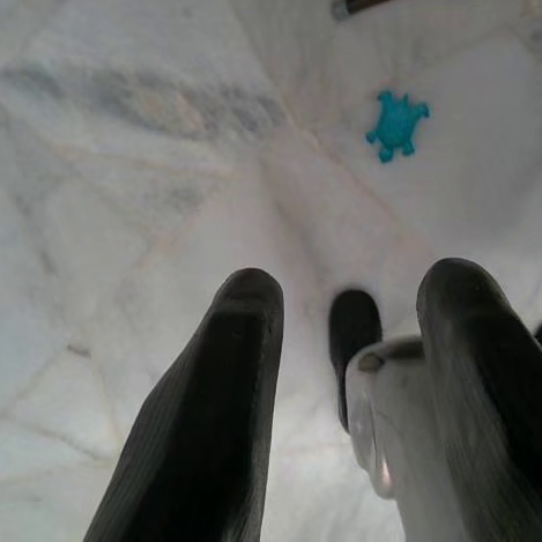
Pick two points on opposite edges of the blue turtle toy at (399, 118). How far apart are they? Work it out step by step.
Physical size ≈ 9.1 cm
Opposite edges: (386, 161), (407, 95)
Size in the image = √((407 − 386)² + (161 − 95)²) = 69 px
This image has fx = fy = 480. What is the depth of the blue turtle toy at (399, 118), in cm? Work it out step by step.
Depth = focal length × physical size ÷ size in the image = 480 × 9.1 ÷ 69 = 63.3 cm
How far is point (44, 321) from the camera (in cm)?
65.1
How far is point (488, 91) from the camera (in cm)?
64.0
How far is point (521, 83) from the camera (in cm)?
64.2
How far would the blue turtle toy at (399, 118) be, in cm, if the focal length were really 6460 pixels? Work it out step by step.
Depth = focal length × physical size ÷ size in the image = 6460 × 9.1 ÷ 69 = 852.0 cm
